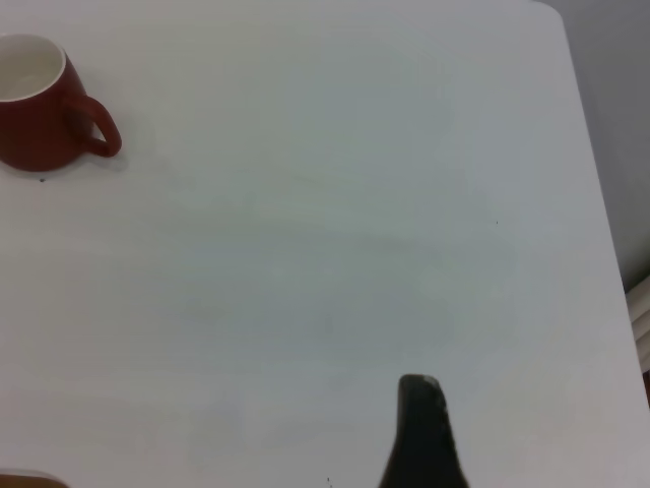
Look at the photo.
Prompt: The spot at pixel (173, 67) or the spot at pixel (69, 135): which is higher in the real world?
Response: The spot at pixel (69, 135) is higher.

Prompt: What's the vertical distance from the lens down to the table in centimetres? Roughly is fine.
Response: The camera is at 47 centimeters.

